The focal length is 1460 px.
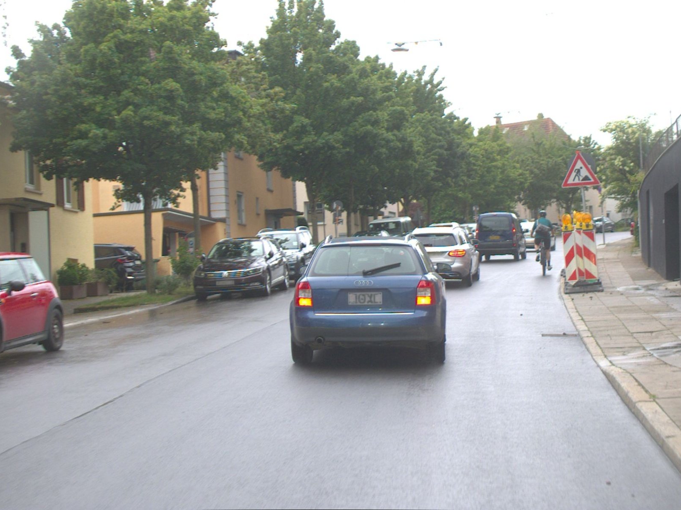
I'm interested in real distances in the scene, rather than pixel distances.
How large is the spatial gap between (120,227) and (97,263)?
29.6 ft

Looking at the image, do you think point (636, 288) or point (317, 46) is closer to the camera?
point (636, 288)

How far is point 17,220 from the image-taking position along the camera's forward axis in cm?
3805

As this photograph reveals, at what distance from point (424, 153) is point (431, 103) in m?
8.79

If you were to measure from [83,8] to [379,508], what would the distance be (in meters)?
30.6

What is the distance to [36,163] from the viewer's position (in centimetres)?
4010

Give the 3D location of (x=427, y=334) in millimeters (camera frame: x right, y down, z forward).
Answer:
(903, 825, 15187)

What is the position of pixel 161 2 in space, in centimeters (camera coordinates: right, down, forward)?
(-461, -647, 3744)

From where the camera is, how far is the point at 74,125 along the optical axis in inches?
1410

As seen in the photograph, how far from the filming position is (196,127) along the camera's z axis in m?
35.4

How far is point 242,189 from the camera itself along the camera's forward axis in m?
58.7

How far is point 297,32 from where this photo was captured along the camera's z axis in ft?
186

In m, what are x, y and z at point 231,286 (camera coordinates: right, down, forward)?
(-2.64, 0.75, 35.25)

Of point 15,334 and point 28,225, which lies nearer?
point 15,334

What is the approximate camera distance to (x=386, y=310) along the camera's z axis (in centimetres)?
1512

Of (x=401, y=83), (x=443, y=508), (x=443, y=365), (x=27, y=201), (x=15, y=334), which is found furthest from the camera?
(x=401, y=83)

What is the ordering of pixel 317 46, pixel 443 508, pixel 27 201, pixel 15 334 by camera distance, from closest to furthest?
pixel 443 508 → pixel 15 334 → pixel 27 201 → pixel 317 46

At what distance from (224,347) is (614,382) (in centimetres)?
598

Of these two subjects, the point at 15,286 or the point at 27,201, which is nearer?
the point at 15,286

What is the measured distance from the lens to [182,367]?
16.0m

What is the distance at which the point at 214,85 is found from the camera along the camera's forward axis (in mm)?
35987

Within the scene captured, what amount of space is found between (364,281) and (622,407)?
4028 mm

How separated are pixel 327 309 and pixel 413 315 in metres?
0.90
